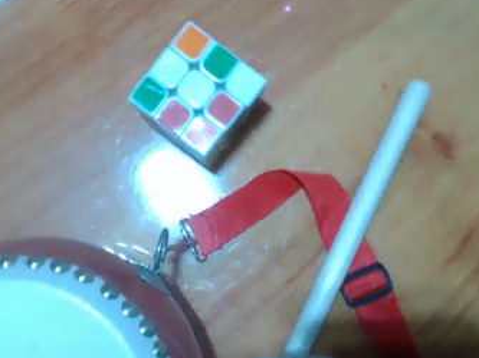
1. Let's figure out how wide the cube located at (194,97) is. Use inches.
Somewhere near 2.3 inches.
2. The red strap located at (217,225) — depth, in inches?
Roughly 16.0 inches from the viewpoint.
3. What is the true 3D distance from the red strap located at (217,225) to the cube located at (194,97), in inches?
Around 3.4 inches.
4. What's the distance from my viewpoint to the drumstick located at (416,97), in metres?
The depth is 0.389 metres.
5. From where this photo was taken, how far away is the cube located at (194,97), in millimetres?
Maybe 355 millimetres.
